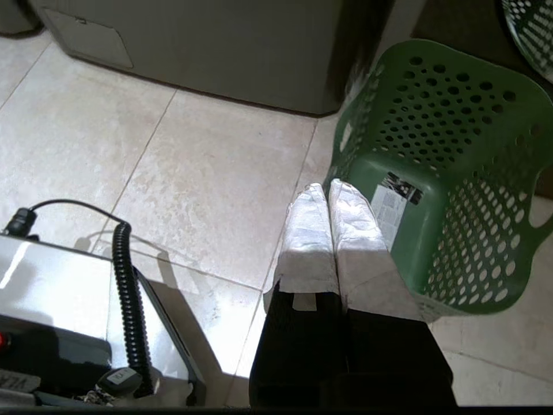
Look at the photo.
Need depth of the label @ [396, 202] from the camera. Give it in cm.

79.9 cm

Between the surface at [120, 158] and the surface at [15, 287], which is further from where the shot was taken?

The surface at [120, 158]

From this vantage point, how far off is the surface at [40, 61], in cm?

90.7 cm

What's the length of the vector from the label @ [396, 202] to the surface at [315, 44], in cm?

36.4 cm

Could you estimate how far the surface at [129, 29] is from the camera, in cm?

74.4 cm

